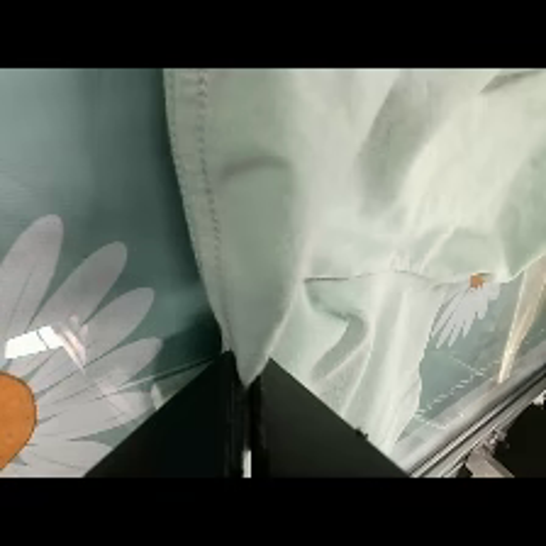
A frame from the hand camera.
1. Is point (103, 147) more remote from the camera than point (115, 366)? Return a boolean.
False
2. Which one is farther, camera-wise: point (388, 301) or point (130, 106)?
Point (388, 301).
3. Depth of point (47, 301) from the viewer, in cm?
Approximately 14.6 cm.
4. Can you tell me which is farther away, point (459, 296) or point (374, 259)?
The farther one is point (459, 296).
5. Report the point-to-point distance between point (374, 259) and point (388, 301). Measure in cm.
Roughly 3.6 cm.
